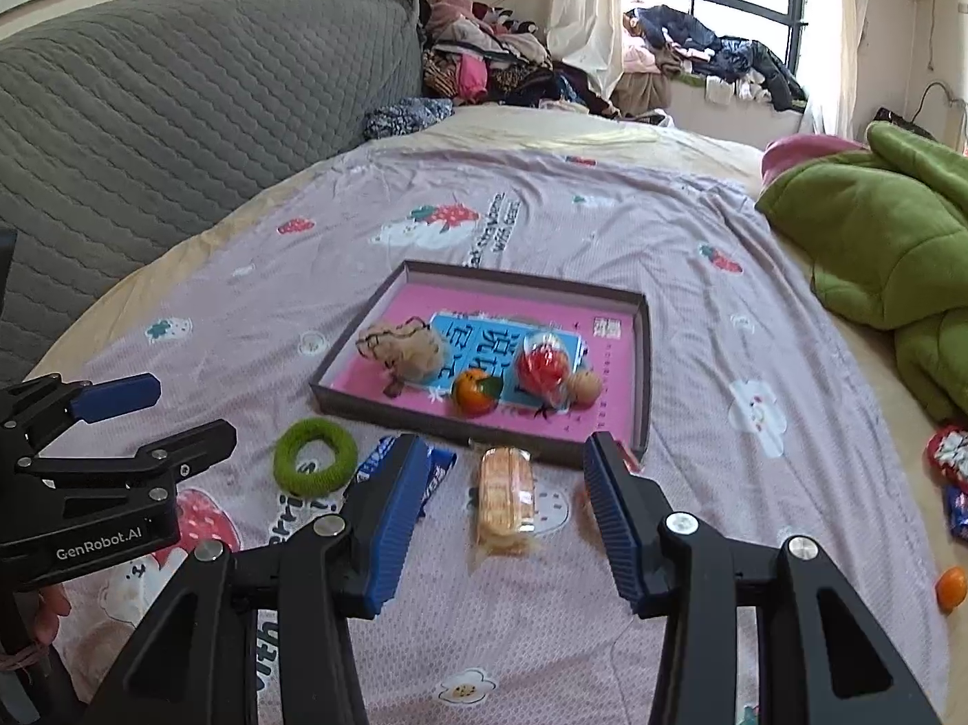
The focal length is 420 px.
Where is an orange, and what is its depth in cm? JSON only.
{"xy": [476, 392], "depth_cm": 35.1}
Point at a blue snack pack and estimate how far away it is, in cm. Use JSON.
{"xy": [442, 460], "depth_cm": 30.9}
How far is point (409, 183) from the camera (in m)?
0.78
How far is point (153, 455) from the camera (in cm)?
10.9
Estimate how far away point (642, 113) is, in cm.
222.0
